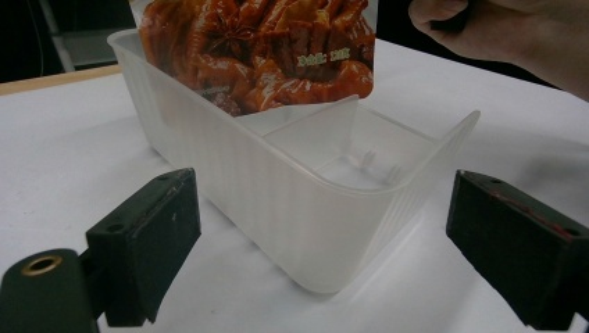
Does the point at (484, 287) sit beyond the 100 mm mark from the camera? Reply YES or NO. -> YES
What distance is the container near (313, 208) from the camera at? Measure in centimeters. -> 12.6 cm
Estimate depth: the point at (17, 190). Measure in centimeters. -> 22.1 cm
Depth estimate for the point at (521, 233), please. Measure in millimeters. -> 69 mm
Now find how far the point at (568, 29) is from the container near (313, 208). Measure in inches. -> 8.9 in
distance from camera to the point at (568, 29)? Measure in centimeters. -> 20.5 cm
